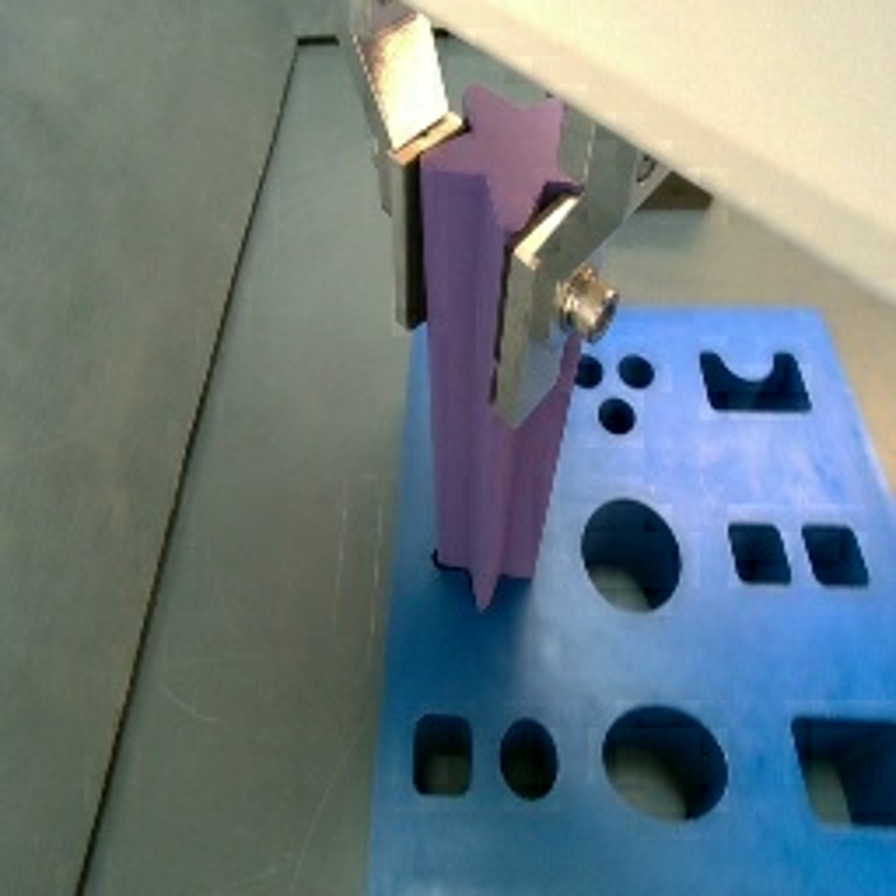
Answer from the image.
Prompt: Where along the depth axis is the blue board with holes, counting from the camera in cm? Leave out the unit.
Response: 21.8

